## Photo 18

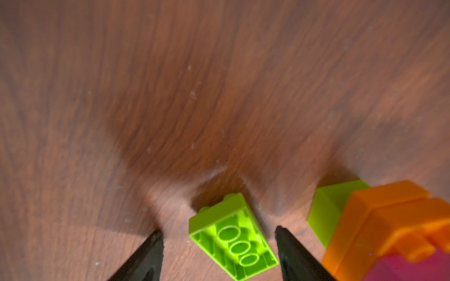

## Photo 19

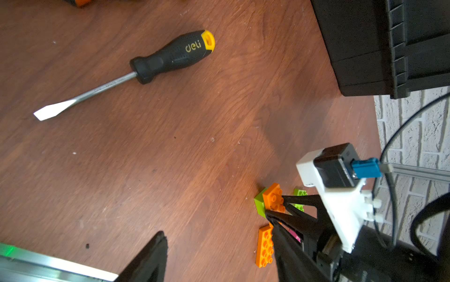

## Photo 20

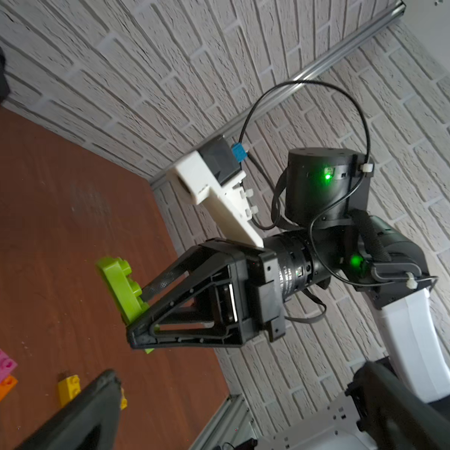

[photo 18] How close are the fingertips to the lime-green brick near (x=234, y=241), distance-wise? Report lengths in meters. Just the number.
0.008

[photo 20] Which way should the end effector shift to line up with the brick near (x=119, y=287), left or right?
left

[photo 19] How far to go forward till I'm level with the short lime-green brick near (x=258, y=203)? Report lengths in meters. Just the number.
0.129

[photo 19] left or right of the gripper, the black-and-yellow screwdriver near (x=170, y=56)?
left

